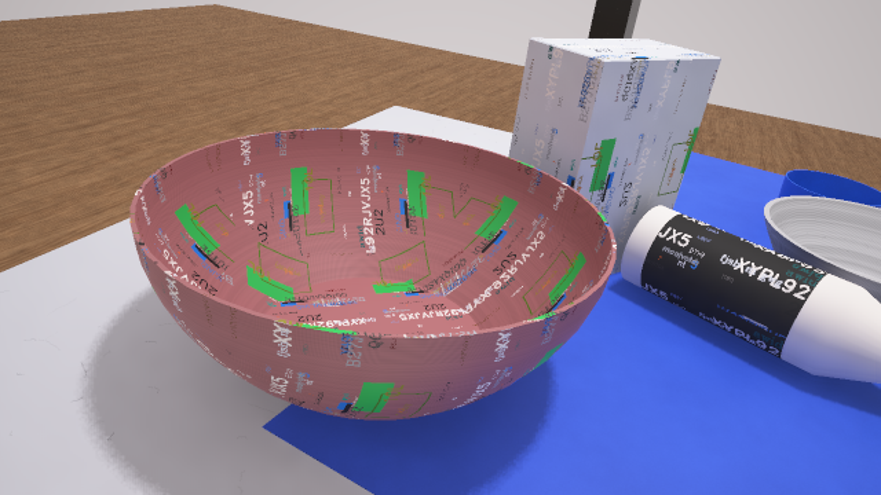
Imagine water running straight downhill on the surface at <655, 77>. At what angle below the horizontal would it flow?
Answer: roughly 90°
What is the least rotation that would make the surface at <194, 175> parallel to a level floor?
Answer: roughly 80°
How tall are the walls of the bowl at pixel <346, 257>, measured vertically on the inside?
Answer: roughly 8.0 cm
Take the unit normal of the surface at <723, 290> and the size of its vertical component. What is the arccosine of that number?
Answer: roughly 78°
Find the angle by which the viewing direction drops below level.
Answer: roughly 27°
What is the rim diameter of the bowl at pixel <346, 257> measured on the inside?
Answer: roughly 21.5 cm
